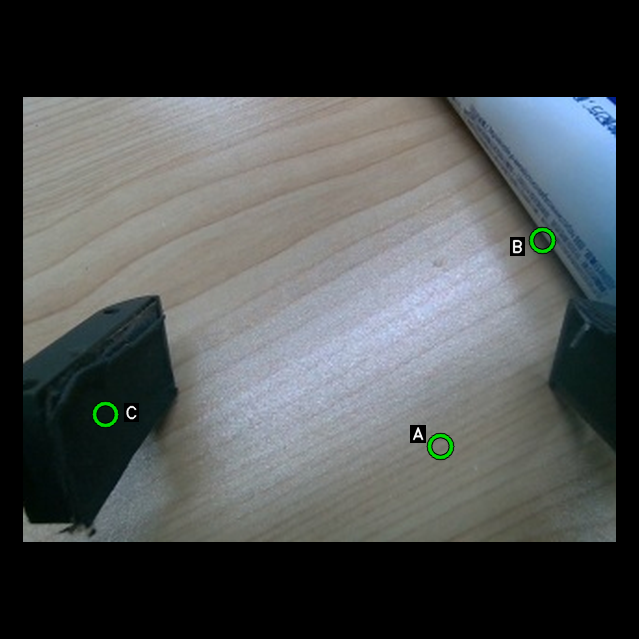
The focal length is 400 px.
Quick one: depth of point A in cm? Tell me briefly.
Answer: Somewhere near 9.3 cm.
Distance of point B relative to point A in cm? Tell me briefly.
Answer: 6.8 cm
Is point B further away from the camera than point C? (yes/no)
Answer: yes
